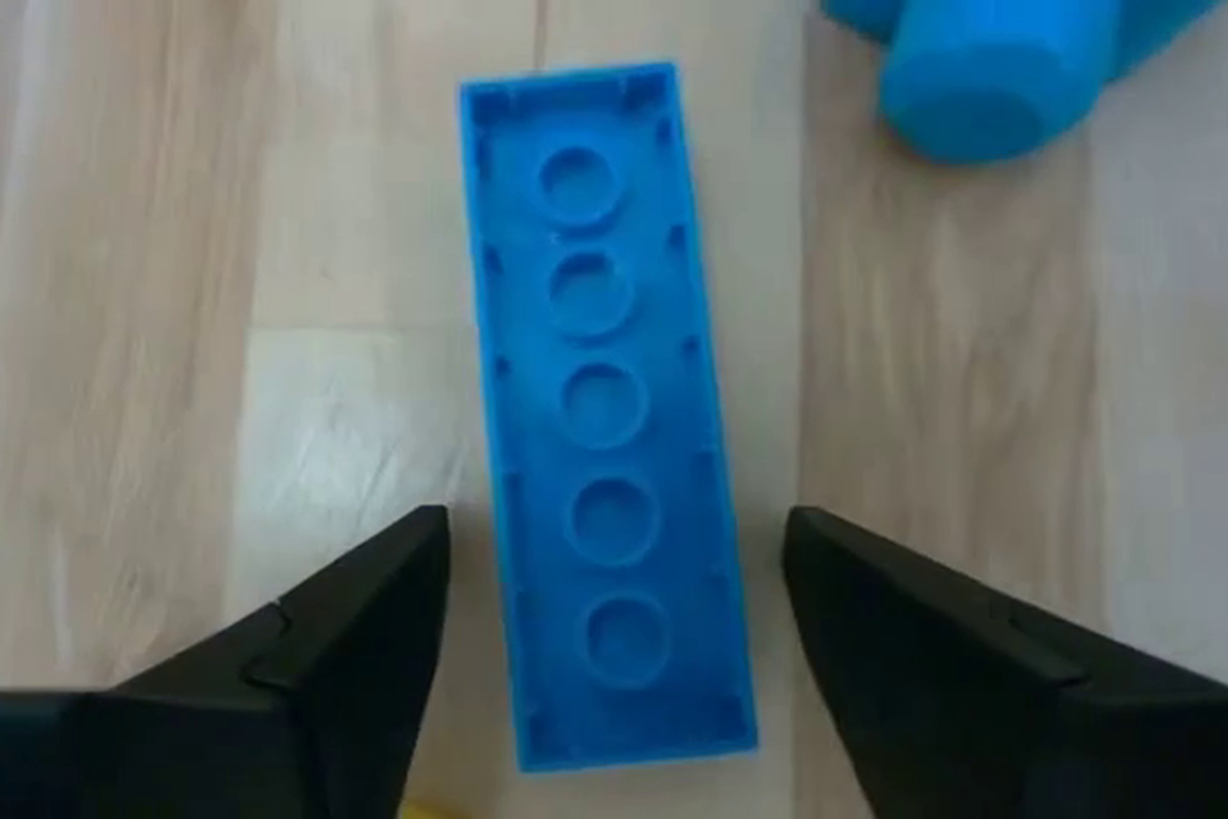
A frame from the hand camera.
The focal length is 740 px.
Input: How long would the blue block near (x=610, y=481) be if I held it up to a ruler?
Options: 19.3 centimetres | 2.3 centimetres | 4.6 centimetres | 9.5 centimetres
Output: 9.5 centimetres
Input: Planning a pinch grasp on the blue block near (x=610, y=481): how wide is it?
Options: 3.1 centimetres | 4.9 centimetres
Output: 3.1 centimetres
